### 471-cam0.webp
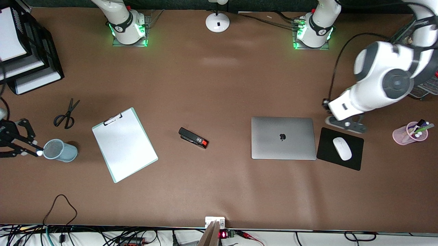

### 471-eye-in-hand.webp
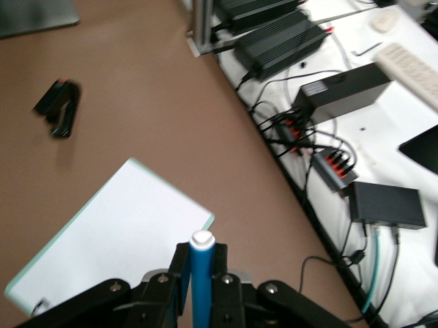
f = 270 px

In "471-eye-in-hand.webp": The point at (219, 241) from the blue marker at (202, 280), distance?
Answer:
36.2 cm.
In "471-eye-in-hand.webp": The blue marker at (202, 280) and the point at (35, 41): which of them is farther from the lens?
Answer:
The point at (35, 41).
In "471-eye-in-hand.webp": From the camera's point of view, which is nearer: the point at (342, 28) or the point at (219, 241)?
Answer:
The point at (219, 241).
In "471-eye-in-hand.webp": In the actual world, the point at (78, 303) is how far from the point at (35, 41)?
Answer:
80.0 cm.
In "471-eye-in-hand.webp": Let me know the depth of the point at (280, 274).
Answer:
49.5 cm.
